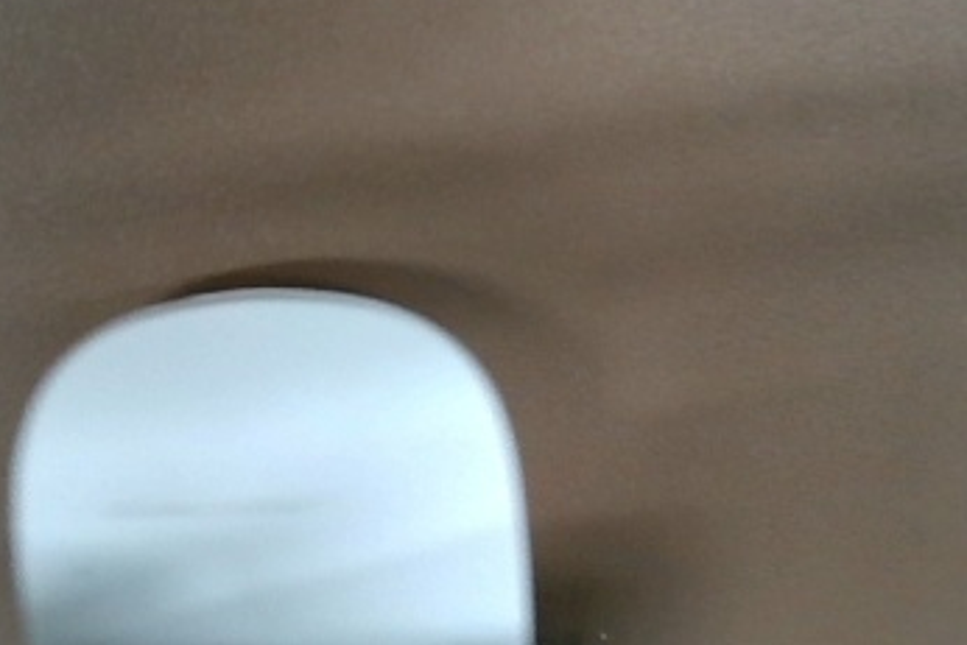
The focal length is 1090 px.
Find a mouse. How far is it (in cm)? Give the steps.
Location: (272, 612)
Endpoints: (23, 618), (532, 618)
Span in pixels = 532 − 23 = 509 px
Real span ≈ 6.0 cm
Depth = focal length × real span / span in pixels = 1090 × 6.0 / 509 = 12.8 cm
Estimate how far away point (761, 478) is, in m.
0.140
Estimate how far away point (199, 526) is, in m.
0.123
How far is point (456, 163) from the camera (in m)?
0.120
